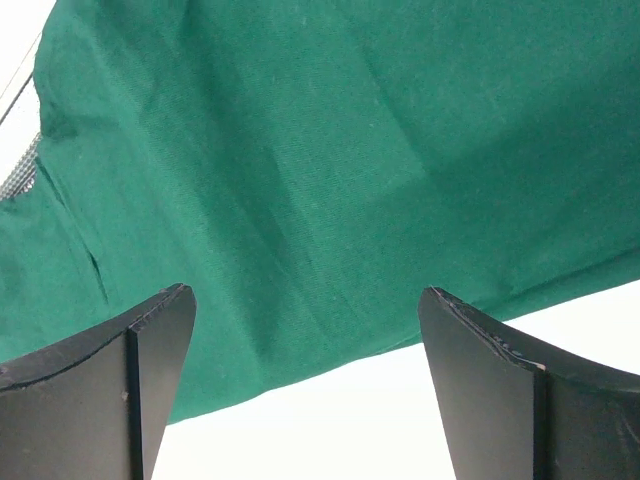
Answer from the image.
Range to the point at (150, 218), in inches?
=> I'd estimate 11.6 inches.
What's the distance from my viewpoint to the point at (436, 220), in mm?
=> The point at (436, 220) sits about 216 millimeters away.
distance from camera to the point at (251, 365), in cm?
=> Roughly 24.8 centimeters.
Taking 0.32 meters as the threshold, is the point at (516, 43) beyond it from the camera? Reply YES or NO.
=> NO
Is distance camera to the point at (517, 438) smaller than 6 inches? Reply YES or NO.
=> YES
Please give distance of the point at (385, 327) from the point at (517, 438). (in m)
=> It comes to 0.152 meters.
